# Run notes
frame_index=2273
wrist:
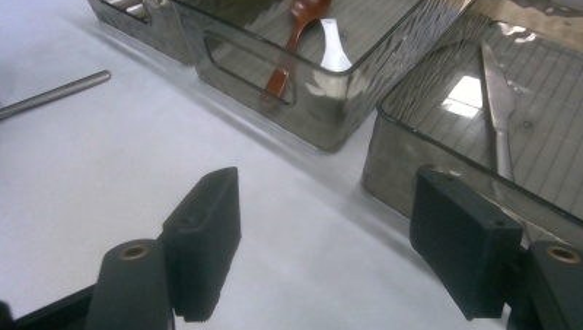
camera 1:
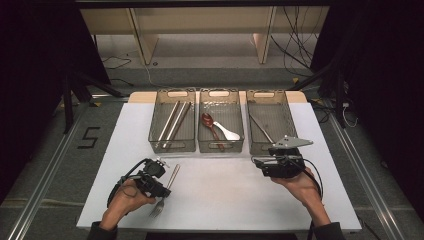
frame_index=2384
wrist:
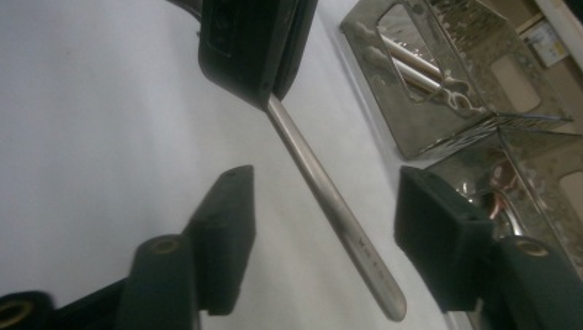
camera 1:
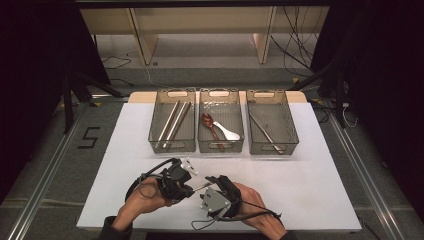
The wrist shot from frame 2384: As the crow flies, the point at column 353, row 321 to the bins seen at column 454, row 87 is 17.1 cm.
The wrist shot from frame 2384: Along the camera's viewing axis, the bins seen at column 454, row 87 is 22.2 cm out.
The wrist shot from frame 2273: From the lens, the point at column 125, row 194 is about 22.5 cm away.
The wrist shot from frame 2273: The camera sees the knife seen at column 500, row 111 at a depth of 24.5 cm.
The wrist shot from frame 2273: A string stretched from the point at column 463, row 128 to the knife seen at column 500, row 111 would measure 3.3 cm.
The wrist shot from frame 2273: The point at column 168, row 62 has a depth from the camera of 30.5 cm.
